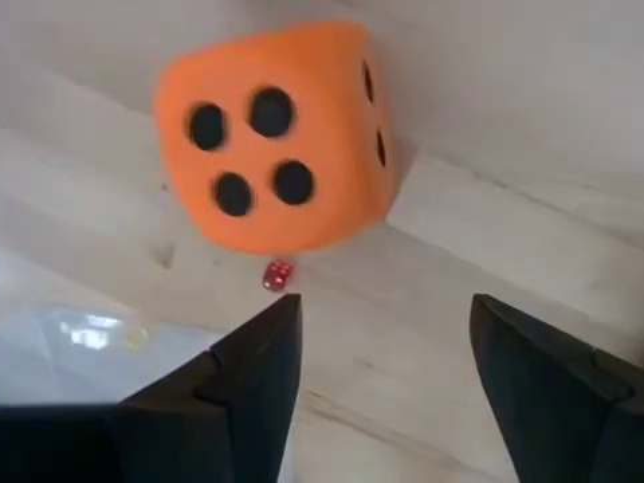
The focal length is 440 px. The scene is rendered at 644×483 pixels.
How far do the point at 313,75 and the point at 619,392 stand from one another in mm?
126

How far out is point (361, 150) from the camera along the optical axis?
0.159m

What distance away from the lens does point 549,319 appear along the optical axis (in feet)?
0.778

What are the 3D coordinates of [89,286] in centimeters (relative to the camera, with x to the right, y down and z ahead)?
(-16.5, 3.2, 32.1)

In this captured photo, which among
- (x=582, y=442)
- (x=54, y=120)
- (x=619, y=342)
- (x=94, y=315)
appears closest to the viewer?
(x=582, y=442)

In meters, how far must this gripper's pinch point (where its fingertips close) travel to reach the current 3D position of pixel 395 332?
0.166

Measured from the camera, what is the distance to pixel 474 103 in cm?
20.2

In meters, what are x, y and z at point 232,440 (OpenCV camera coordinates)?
(-0.012, 0.028, 0.061)

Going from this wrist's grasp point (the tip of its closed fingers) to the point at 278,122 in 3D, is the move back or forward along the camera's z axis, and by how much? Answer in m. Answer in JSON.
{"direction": "forward", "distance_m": 0.046}

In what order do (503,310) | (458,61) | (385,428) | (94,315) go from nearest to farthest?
(503,310) < (458,61) < (385,428) < (94,315)

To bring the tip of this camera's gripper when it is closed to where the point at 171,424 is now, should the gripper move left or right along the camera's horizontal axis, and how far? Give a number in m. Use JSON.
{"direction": "left", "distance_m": 0.033}

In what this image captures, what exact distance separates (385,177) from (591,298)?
0.134 meters

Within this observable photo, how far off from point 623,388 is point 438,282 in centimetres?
18.8

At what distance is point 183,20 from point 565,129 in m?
0.195

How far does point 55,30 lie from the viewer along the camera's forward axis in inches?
9.69

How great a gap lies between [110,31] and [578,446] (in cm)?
27.1

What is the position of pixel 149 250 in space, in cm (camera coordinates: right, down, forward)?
(-11.2, 0.6, 29.2)

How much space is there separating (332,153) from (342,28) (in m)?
0.063

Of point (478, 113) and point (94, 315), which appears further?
point (94, 315)

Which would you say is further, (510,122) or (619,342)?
(619,342)

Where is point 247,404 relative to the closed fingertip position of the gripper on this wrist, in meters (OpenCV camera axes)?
(-0.029, 0.006, -0.042)

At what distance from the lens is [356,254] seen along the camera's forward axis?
25.3 centimetres

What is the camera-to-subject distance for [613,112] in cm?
18.7

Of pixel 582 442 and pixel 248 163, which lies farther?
pixel 248 163

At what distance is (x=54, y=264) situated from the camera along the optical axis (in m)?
0.322

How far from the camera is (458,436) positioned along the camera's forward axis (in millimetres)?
289

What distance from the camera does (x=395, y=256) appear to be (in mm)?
246
